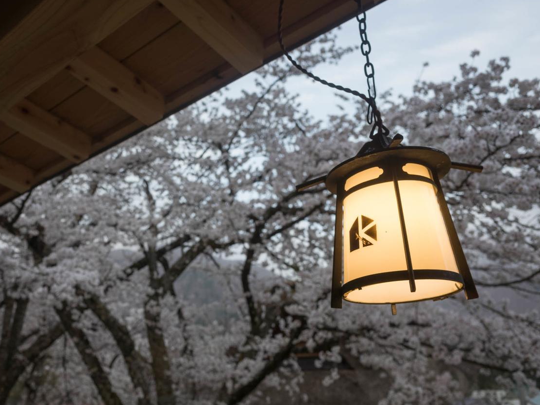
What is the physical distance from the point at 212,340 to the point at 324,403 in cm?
311

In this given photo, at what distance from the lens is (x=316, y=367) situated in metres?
9.42

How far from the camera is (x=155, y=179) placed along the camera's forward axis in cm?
738

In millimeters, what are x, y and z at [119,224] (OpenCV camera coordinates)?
(-2326, 333, 6549)

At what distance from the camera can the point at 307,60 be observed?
6.67m

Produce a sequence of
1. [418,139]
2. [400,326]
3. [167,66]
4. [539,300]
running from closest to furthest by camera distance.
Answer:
[167,66] < [418,139] < [400,326] < [539,300]

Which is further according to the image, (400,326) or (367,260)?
(400,326)

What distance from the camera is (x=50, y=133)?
2.12 metres

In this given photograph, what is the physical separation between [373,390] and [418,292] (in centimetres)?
885

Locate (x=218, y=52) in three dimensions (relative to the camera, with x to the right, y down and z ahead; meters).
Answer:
(-0.20, -0.58, 1.65)

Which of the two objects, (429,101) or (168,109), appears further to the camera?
(429,101)

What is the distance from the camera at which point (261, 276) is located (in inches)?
375

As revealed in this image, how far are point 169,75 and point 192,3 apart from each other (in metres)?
0.53

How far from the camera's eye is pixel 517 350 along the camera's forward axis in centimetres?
745

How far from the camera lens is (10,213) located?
6.55 meters

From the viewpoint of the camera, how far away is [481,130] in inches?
169

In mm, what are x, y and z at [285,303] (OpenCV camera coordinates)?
(259, 1671, 7130)

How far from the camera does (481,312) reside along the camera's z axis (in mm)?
8977

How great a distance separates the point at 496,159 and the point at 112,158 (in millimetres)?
5806

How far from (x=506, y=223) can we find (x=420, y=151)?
5299mm

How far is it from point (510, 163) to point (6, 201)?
204 inches

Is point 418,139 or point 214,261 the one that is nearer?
point 418,139

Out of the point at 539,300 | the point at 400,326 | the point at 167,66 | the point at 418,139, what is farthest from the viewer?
the point at 539,300
